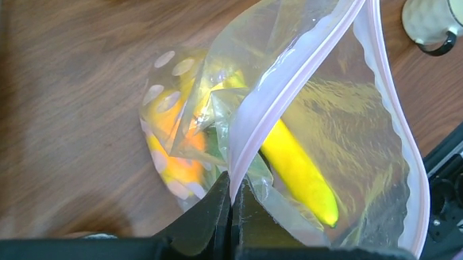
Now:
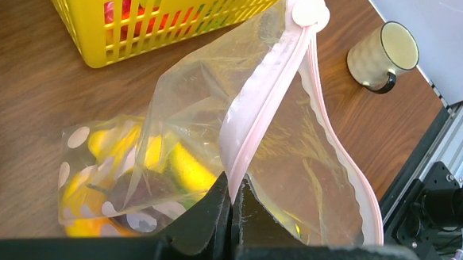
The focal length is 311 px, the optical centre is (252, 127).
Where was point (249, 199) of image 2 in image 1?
on the gripper
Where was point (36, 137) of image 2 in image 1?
[59, 76]
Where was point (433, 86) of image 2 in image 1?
out of view
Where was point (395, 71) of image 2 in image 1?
[457, 31]
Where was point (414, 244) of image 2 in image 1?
[436, 222]
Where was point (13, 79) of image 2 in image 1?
[38, 16]
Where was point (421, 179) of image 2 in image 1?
out of view
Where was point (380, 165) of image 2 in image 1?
[417, 134]
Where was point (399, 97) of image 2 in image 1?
[460, 59]
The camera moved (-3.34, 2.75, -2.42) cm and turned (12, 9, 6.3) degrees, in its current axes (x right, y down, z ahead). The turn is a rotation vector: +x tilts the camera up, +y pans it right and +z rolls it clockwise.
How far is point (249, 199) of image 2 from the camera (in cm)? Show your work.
Same point in image 1: it moves with the camera, so can't triangulate
Depth ≈ 11.2 cm
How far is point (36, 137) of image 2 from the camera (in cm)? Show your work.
Same point in image 1: (59, 76)
Lens distortion: small
With the camera's turn undone = (59, 76) rotated by (-12, -9, -6.3) degrees = (-17, 166)
Shift in x = -17 − 36 = -53 px
Pixels from centre = -17 − 252 = -269 px
Depth = (focal length × move right − pixels from centre × move ahead) / shift = (311 × (-3.34) − (-269) × (-2.42)) / (-53) = (-1038.74 − 650.98) / (-53) = -1689.72 / (-53) = 31.9 cm
